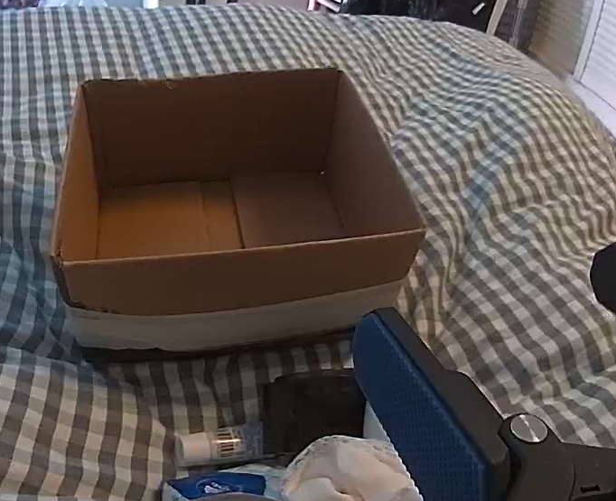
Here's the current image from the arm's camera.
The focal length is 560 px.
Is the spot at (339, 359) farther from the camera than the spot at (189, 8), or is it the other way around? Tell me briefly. The spot at (189, 8), it's more distant.
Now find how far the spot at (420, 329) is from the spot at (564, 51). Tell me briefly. Roughly 2730mm.
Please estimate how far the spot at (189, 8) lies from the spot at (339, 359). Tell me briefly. roughly 529mm
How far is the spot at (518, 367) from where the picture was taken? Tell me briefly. Looks like 344mm.
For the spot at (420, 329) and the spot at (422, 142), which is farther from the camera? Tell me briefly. I think the spot at (422, 142).
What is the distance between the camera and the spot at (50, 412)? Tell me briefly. I'd estimate 274mm.
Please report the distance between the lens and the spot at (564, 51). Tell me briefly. Somewhere near 2577mm.
